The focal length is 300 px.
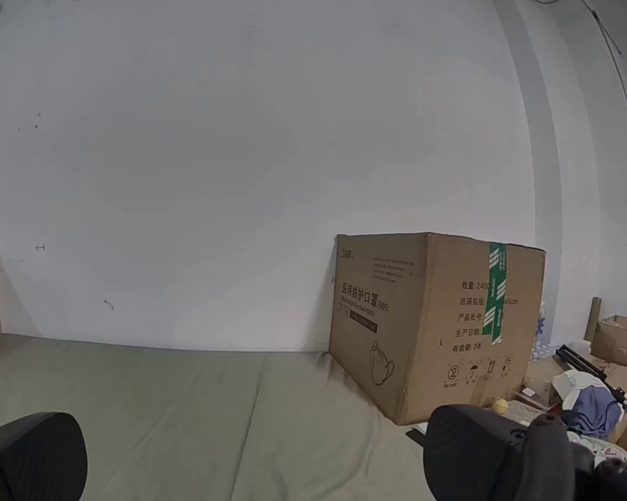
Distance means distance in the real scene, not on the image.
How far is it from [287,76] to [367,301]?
99.1 cm

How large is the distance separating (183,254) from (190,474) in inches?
33.28

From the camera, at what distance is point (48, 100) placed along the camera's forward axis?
0.888m

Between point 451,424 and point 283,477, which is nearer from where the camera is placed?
point 451,424

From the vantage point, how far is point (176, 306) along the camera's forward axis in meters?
1.101

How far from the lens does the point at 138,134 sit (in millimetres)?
1034

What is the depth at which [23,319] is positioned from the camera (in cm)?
87.8

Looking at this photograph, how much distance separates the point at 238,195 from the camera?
116.6cm

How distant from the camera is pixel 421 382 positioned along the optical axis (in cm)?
72.1

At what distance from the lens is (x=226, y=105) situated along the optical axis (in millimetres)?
1137

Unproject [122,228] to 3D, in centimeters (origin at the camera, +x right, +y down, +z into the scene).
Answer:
(-74.2, -9.6, 103.0)

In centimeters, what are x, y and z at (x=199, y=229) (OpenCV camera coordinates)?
(-44.1, -8.5, 112.5)

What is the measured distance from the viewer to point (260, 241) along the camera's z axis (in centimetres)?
119.8

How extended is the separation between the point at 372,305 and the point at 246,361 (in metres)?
0.507

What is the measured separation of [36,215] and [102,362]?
2.321ft

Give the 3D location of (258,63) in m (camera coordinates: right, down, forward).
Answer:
(-0.203, -0.828, 1.168)

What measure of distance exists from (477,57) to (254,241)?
5.750 feet

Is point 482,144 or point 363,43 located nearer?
point 363,43

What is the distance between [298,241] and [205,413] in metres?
0.765

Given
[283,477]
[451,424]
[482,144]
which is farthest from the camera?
[482,144]

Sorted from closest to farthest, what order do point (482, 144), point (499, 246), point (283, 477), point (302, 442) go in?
1. point (283, 477)
2. point (302, 442)
3. point (499, 246)
4. point (482, 144)

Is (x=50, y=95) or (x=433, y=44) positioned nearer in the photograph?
(x=50, y=95)

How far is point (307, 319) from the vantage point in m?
1.268
